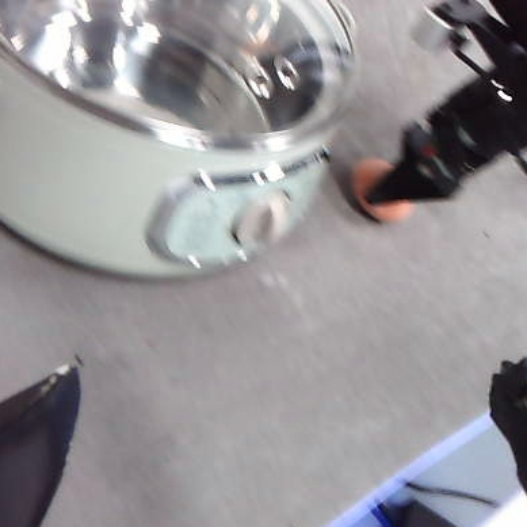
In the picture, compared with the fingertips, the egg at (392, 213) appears higher.
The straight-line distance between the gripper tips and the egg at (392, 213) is 16.1 in.
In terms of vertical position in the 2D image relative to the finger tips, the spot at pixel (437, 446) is further down.
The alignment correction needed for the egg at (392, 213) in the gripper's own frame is 3.5 in to the right and 2.9 in down.
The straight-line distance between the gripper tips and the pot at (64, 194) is 9.2 in.
